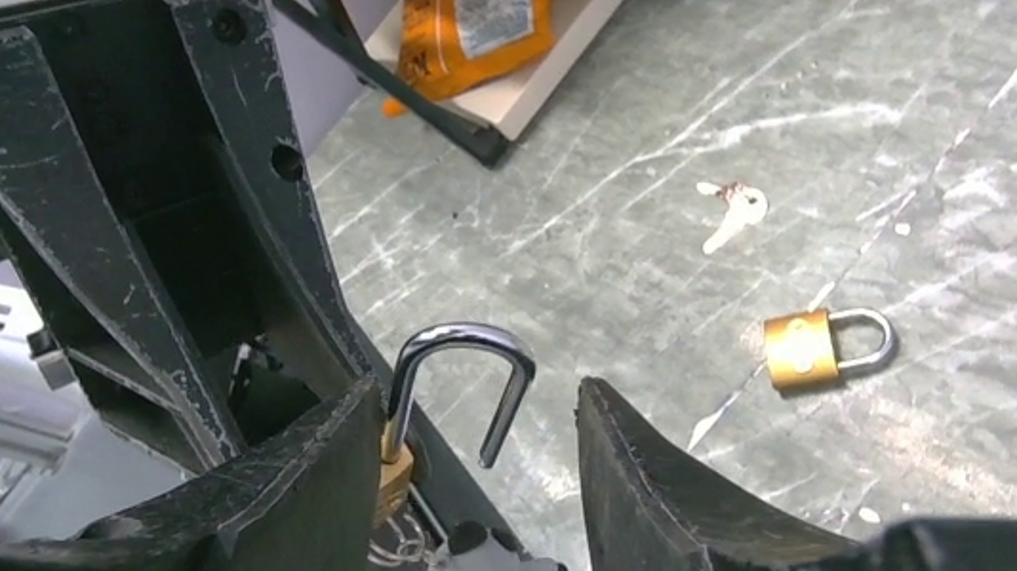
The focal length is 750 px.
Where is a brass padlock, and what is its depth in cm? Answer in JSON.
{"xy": [802, 354], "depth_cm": 35.9}
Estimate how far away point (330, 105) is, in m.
0.759
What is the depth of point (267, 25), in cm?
17.4
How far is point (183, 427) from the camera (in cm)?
17.3
